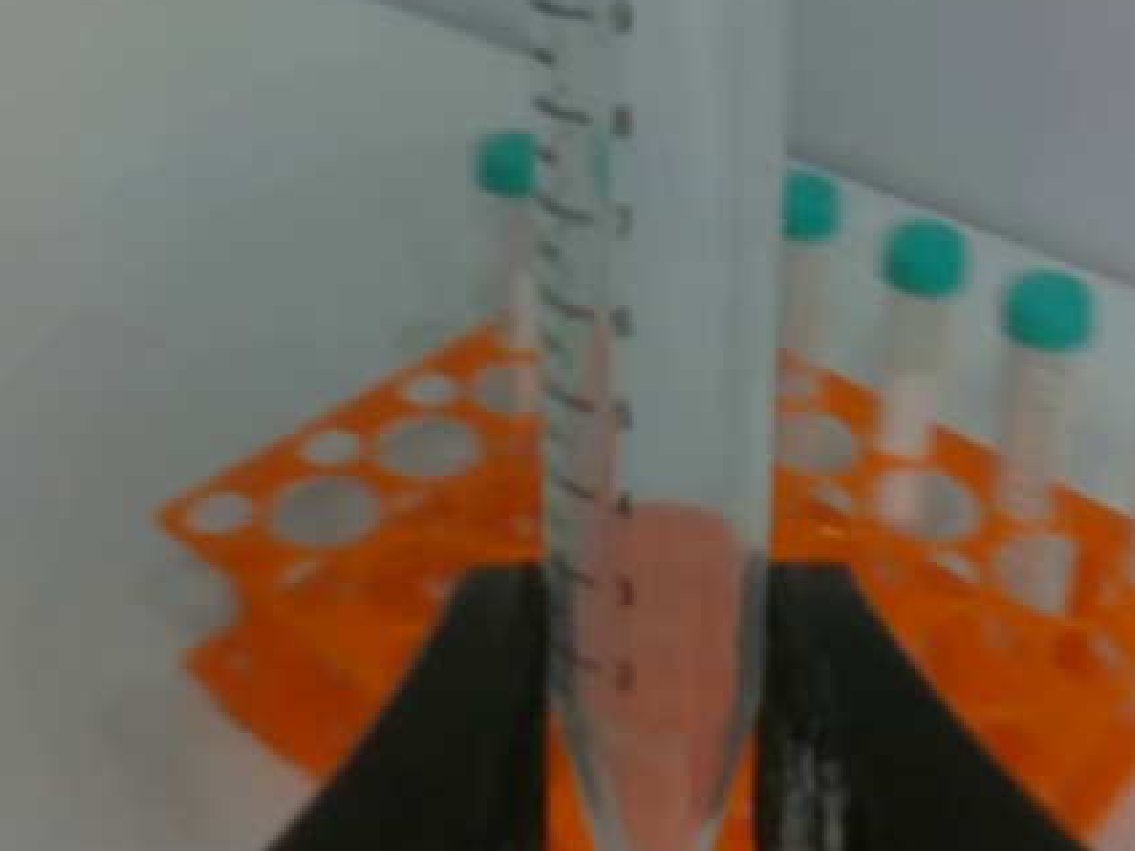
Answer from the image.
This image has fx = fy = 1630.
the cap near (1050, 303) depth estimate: 43.9 cm
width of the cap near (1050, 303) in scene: 2.3 cm
